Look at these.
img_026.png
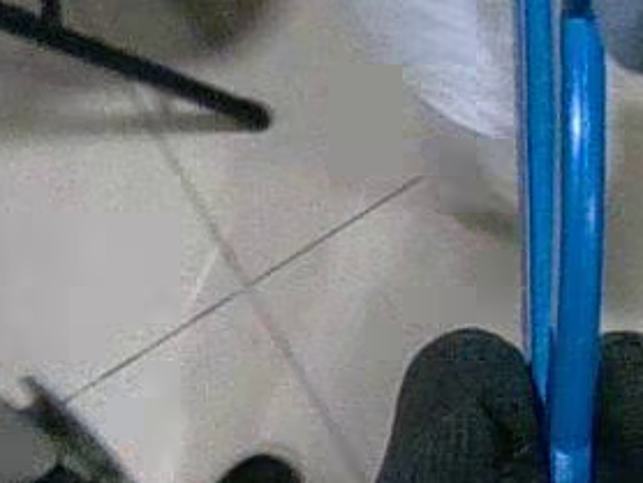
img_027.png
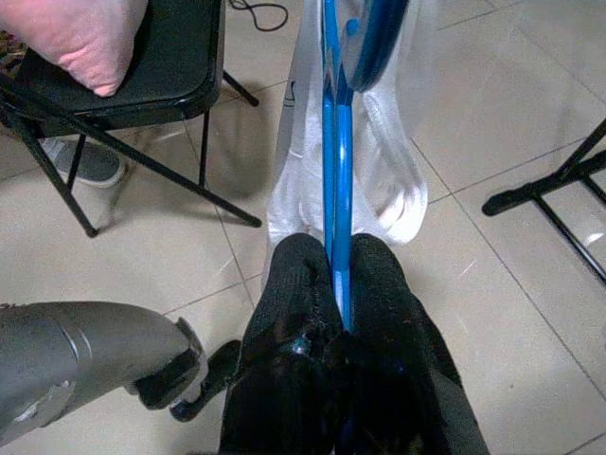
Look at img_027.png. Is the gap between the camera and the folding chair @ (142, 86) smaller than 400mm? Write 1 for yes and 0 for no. 0
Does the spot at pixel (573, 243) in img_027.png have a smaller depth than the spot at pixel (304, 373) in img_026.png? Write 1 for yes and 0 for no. 0
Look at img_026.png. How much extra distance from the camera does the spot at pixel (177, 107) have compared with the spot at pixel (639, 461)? 815mm
